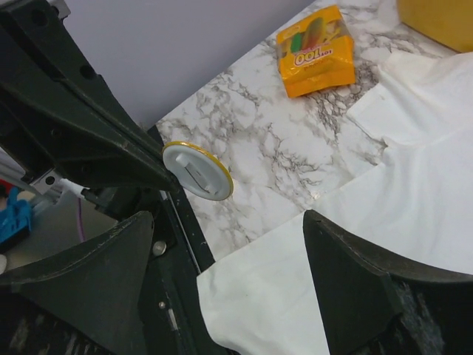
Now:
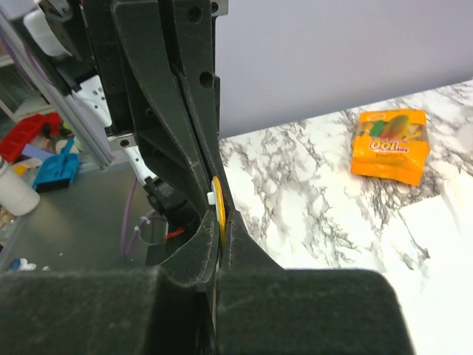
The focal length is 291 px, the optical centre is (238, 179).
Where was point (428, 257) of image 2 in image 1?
[386, 146]
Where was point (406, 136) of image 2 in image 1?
[326, 38]
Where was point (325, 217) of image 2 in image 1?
[280, 152]
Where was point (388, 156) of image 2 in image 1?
[315, 65]
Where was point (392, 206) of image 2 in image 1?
[338, 113]
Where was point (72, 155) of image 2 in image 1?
[21, 202]
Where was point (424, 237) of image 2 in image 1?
[377, 128]
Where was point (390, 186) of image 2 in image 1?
[331, 94]
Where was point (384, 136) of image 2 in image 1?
[306, 47]
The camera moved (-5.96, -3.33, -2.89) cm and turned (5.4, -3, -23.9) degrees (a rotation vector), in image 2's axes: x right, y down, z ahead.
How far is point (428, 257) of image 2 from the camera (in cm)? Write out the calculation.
Match in image 1: (386, 146)
Lens distortion: small
Corrected for the turn = (386, 146) rotated by (-5.4, 3, 23.9) degrees = (401, 240)
Parallax in x = 401 − 428 = -27 px
Pixels from centre = 401 − 238 = 163 px
Depth = (focal length × move right − pixels from centre × move ahead) / parallax = (291 × (-5.96) − 163 × (-2.89)) / (-27) = (-1734.36 − (-471.07)) / (-27) = -1263.29 / (-27) = 46.8 cm
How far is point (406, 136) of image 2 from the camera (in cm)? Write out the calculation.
Match in image 1: (326, 38)
Lens distortion: small
Corrected for the turn = (326, 38) rotated by (-5.4, 3, 23.9) degrees = (383, 117)
Parallax in x = 383 − 406 = -23 px
Pixels from centre = 383 − 238 = 145 px
Depth = (focal length × move right − pixels from centre × move ahead) / parallax = (291 × (-5.96) − 145 × (-2.89)) / (-23) = (-1734.36 − (-419.05)) / (-23) = -1315.31 / (-23) = 57.2 cm
